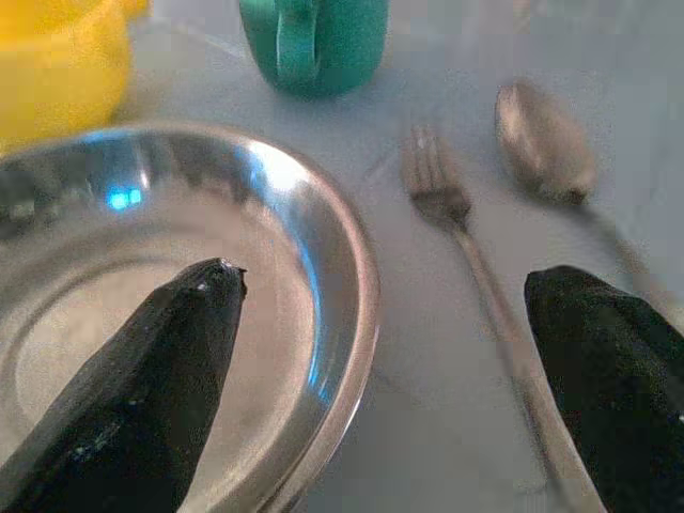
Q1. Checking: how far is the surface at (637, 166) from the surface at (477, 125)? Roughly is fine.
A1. 8 centimetres.

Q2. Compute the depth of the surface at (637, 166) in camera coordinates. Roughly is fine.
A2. 21 centimetres.

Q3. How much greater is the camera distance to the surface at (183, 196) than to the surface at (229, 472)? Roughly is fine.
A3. 7 centimetres.

